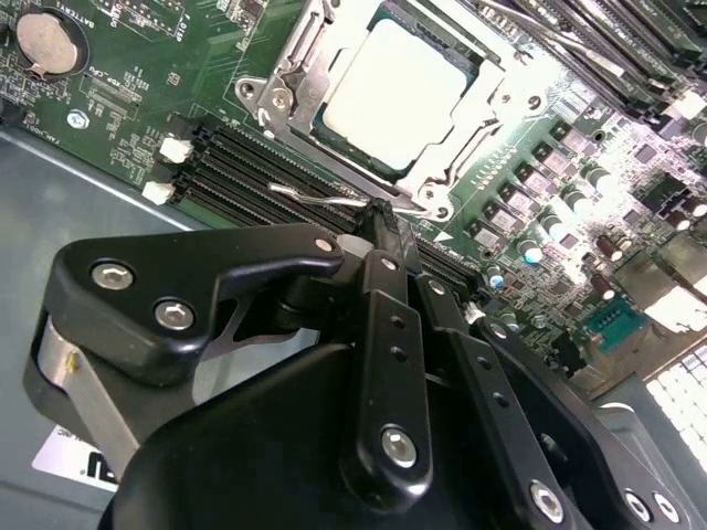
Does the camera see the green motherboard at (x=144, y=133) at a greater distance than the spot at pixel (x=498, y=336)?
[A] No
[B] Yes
B
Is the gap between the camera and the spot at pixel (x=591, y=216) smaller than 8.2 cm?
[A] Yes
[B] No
B
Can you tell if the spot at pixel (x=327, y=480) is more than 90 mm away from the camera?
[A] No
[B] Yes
A
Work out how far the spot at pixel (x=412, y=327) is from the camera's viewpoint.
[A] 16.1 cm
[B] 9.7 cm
B
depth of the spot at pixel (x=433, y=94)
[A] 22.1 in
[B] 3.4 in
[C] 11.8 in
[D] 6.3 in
D
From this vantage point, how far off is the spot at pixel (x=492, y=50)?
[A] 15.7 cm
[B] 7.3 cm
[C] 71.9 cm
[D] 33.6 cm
A
